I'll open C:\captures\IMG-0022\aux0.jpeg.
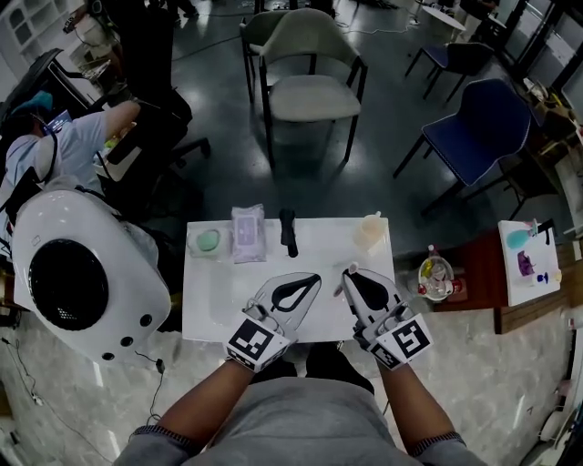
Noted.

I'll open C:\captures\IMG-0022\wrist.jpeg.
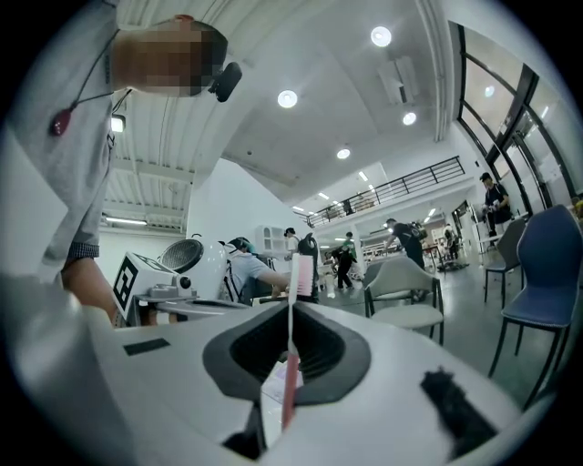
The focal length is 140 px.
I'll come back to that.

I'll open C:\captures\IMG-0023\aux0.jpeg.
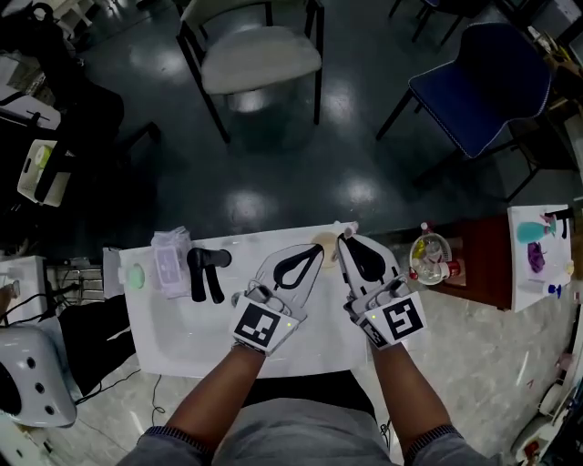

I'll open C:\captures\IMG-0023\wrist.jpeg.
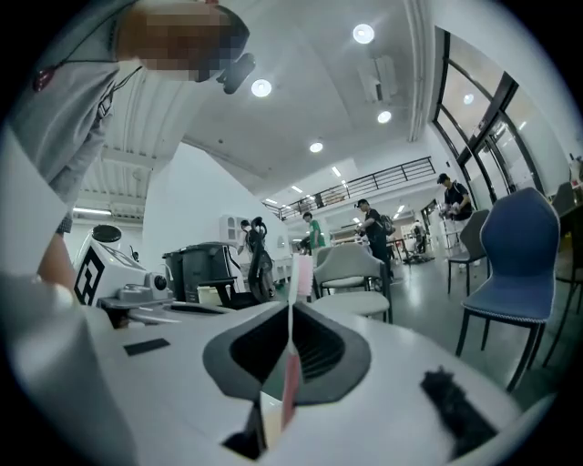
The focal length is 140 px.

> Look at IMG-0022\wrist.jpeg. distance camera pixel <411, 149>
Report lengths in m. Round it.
4.3m
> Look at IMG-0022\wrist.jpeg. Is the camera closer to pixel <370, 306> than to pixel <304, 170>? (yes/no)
yes
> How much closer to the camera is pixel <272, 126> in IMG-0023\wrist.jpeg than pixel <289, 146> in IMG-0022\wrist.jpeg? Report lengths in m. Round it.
0.7m
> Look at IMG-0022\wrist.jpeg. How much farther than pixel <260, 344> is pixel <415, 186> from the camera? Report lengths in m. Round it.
3.9m
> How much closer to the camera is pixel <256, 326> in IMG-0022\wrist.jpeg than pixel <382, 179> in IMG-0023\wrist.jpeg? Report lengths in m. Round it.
4.9m
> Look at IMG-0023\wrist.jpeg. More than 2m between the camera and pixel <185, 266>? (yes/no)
no
